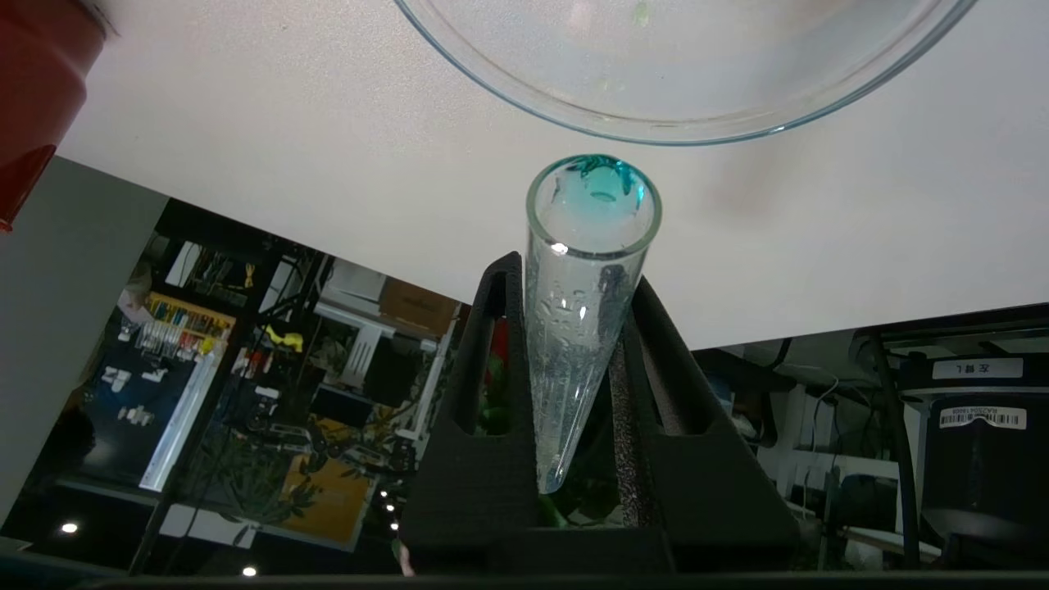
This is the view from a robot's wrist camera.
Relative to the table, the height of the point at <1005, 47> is 0.000 m.
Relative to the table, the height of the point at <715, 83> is 0.029 m.
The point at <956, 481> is 0.064 m above the table.
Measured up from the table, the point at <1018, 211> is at 0.000 m.
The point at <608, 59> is 0.024 m above the table.
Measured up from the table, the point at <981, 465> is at 0.054 m.
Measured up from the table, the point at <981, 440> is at 0.042 m.
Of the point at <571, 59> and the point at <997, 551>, the point at <997, 551> is higher.
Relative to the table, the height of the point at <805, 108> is 0.039 m.
